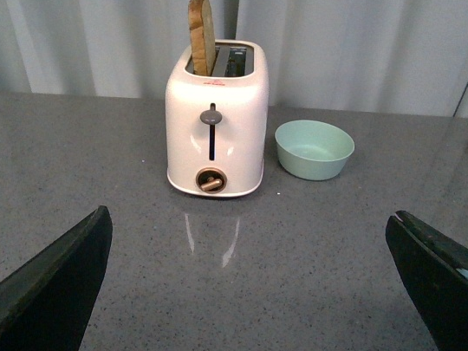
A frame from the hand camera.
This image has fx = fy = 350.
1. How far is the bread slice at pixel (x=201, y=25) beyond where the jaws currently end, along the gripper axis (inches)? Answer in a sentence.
The forward offset of the bread slice at pixel (x=201, y=25) from the gripper's fingertips along the tool axis is 14.5 in.
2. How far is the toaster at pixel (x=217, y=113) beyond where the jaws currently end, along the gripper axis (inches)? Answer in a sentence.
The forward offset of the toaster at pixel (x=217, y=113) from the gripper's fingertips along the tool axis is 10.6 in.
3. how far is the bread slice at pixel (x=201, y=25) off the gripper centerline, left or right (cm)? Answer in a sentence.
The lateral shift required before the jaws line up with the bread slice at pixel (x=201, y=25) is 2.5 cm to the left.
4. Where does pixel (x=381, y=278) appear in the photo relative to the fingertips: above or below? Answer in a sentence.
Pixel (x=381, y=278) appears below the fingertips in the photo.
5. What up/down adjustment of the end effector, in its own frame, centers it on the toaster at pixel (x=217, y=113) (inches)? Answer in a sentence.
The up/down move of the end effector in its own frame that lines it up with the toaster at pixel (x=217, y=113) is 3.4 in down.
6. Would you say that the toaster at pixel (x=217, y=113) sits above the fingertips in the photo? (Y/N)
Y.
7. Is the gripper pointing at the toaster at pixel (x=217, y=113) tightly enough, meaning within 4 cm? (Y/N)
N.
